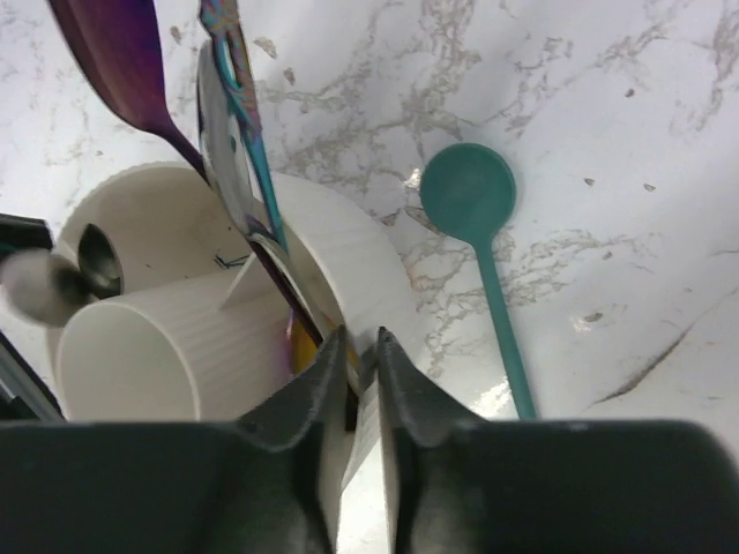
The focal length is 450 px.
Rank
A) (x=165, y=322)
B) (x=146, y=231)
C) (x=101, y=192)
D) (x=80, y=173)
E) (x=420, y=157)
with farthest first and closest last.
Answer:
1. (x=80, y=173)
2. (x=420, y=157)
3. (x=146, y=231)
4. (x=101, y=192)
5. (x=165, y=322)

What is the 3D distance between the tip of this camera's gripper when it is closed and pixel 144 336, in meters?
0.080

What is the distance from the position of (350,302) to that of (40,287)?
0.111 metres

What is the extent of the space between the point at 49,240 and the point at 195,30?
0.152 m

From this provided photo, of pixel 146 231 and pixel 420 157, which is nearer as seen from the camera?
pixel 146 231

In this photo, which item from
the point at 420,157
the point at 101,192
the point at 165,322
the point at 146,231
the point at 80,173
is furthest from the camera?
the point at 80,173

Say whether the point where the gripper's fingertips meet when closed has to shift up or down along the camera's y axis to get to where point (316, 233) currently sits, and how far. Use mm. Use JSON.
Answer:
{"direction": "up", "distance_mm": 35}

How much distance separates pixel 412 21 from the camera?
0.209 meters

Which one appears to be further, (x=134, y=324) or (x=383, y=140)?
(x=383, y=140)

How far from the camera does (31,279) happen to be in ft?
0.515

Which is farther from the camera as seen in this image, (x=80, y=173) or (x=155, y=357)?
(x=80, y=173)

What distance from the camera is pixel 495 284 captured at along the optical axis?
0.684ft

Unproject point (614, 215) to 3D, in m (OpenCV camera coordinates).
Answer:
(0.106, -0.027, 0.192)

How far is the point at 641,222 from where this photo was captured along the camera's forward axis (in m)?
0.188

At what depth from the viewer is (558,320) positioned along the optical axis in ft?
0.678

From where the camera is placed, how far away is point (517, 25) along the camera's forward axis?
0.193 m

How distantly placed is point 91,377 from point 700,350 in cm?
24.2

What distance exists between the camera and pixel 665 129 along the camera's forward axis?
0.591 ft

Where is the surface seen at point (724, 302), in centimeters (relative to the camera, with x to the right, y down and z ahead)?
(14.6, 1.0, 18.2)

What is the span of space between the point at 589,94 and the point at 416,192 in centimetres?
8.4

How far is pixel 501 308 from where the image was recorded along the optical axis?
21.0 centimetres

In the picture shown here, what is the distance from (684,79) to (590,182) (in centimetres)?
5.0

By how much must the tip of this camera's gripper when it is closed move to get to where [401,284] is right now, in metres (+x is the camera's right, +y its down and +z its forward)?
(0.016, -0.018, 0.038)

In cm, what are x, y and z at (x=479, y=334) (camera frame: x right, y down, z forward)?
(5.5, 2.7, 22.1)

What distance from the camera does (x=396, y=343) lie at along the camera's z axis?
0.131 m

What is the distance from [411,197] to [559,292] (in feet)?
0.269

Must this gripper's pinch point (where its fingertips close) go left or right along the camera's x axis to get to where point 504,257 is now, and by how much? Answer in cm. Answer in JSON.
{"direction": "right", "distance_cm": 6.6}
